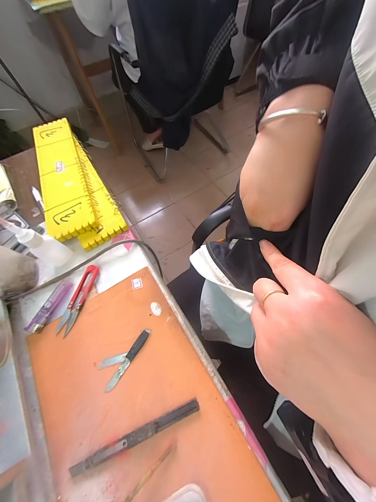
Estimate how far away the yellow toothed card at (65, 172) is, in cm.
37.1
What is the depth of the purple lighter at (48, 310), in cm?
26.7
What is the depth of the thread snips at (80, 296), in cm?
26.7
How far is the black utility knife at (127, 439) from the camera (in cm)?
19.5
